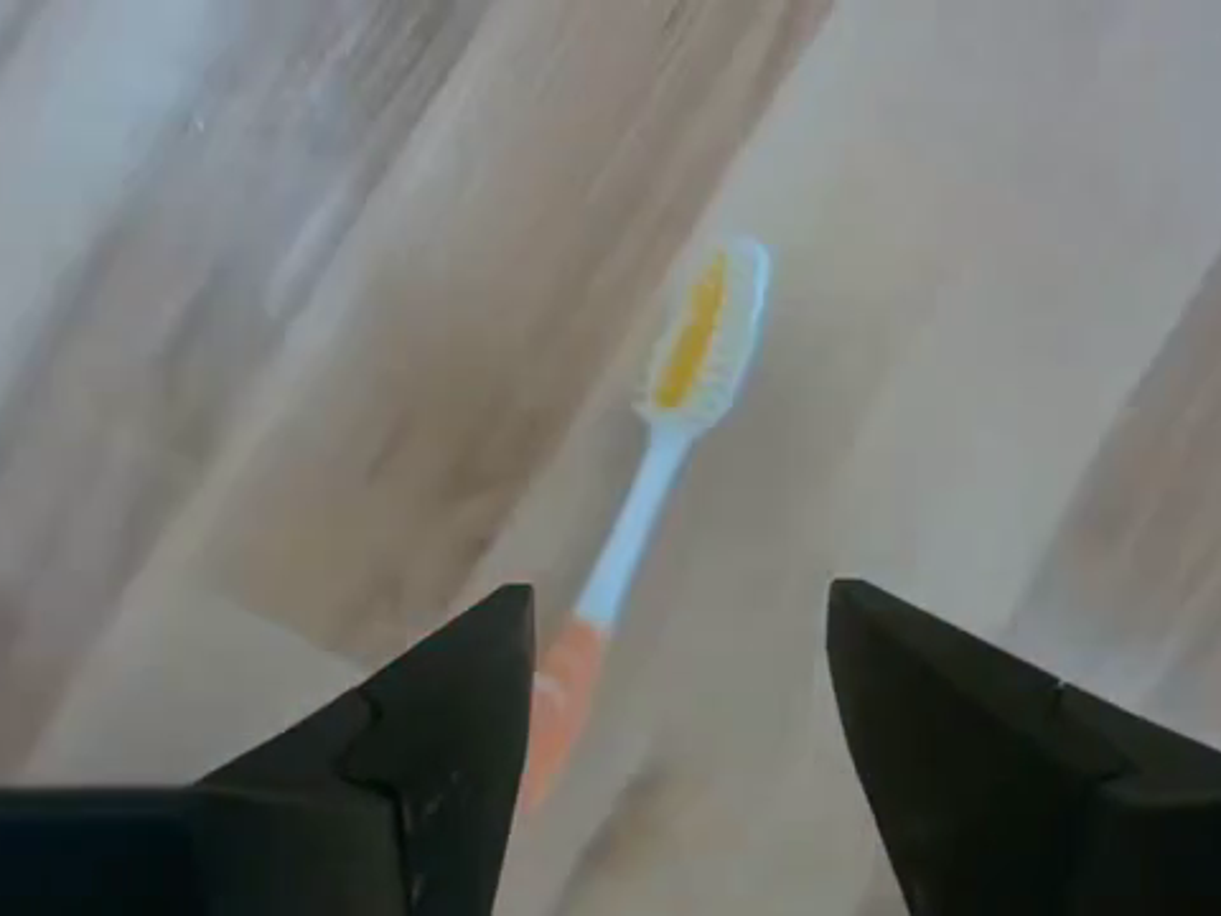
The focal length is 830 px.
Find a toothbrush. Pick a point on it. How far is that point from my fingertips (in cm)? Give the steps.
Where the fingertips would meet: pixel (691, 610), depth ≈ 11.0 cm
Toothbrush: pixel (708, 339), depth ≈ 13.5 cm
Ahead = object depth − fingertip depth = 13.5 − 11.0 = 2.5 cm
Right of the fingertips ≈ 0.5 cm
Down from the fingertips ≈ -4.0 cm
Distance = √(ahead² + right² + down²) = √(2.5² + 0.5² + (-4.0)²) = 4.7 cm
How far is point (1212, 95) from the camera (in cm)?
14.5
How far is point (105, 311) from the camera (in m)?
0.118
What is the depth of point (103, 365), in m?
0.119
